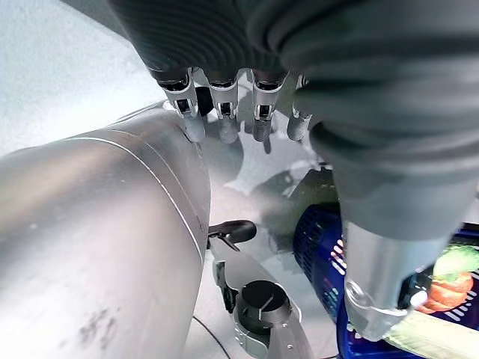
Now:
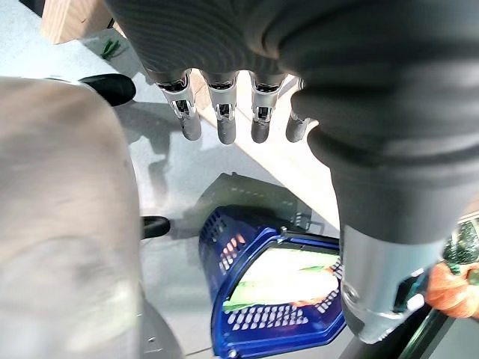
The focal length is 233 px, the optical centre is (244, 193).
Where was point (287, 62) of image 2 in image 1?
on the gripper
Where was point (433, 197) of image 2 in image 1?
on the gripper
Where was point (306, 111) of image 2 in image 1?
on the gripper
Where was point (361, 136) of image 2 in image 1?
on the gripper
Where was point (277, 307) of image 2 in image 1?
hidden
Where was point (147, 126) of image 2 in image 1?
hidden
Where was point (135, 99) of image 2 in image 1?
hidden
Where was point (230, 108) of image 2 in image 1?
on the gripper
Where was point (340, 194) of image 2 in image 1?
on the gripper
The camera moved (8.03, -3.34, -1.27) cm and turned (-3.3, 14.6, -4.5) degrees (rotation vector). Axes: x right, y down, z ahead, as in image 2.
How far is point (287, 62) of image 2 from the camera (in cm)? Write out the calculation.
In image 1: it moves with the camera, so can't triangulate
Depth by eye ≈ 6.5 cm
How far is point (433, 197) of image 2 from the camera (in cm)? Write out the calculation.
In image 1: it moves with the camera, so can't triangulate
Depth by eye ≈ 5.9 cm
